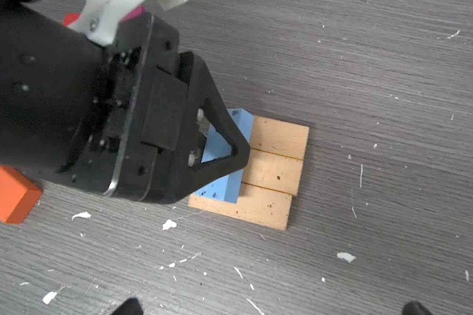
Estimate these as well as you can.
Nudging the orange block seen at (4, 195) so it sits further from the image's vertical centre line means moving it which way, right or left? Left
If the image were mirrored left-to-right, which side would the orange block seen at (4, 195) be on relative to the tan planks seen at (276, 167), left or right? Right
